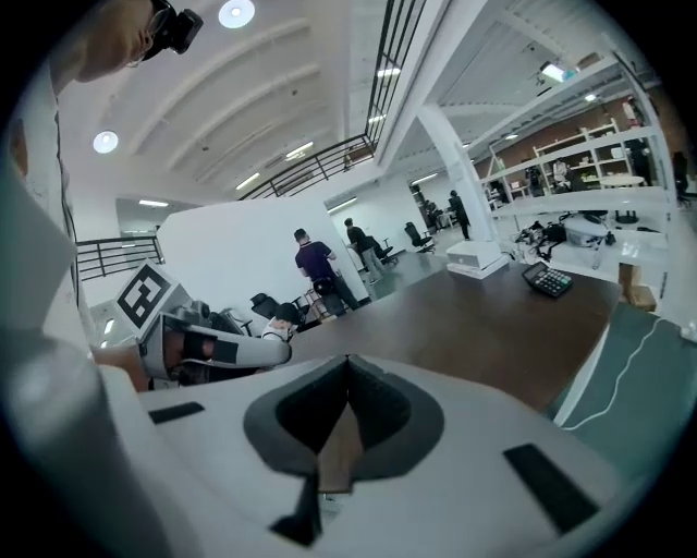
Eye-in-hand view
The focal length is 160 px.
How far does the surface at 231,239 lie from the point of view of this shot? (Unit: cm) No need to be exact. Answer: 275
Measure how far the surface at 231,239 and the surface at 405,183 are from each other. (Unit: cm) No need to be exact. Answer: 567
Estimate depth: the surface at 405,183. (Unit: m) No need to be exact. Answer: 5.29
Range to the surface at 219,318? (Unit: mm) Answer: 2202
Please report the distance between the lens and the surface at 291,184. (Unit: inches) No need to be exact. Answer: 173
